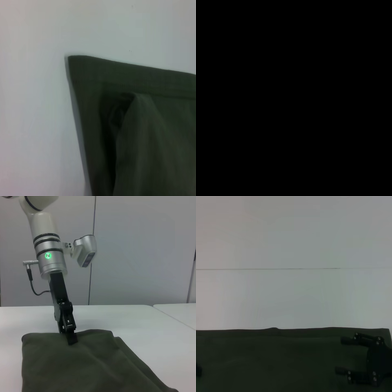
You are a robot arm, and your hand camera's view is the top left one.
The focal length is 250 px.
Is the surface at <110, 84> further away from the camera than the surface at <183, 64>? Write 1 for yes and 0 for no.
0
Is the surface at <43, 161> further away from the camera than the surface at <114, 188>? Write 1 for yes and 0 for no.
0
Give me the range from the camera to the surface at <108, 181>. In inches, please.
7.6 inches
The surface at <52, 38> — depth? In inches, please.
7.4 inches
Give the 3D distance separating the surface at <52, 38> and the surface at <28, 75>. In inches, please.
1.5 inches
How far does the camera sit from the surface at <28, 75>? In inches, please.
6.8 inches
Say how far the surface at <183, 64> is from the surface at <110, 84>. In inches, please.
4.0 inches
